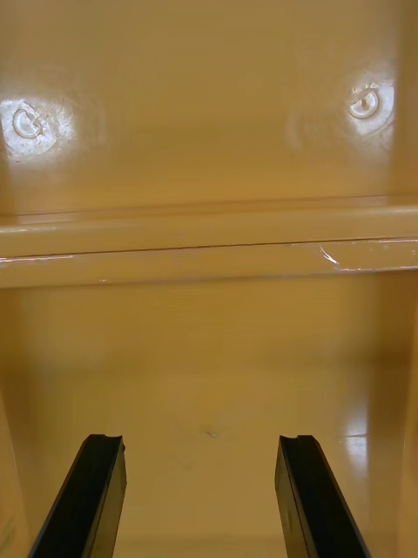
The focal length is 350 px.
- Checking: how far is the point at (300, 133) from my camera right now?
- 0.21m
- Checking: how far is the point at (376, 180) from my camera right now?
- 0.22m
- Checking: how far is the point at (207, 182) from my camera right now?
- 0.22m
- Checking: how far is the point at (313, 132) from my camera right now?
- 0.21m
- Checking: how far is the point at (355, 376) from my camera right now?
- 0.24m
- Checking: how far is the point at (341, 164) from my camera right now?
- 0.21m
